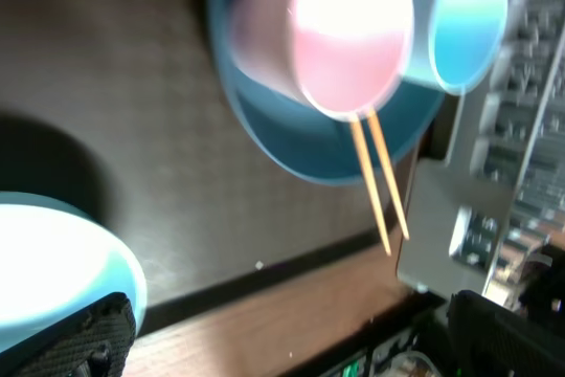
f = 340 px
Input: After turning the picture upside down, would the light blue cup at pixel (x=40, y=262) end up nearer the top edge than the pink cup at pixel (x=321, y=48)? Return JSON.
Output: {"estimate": "yes"}
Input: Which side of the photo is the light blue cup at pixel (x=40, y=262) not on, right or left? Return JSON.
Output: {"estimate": "right"}
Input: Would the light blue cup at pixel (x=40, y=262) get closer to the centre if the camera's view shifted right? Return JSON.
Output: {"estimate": "no"}
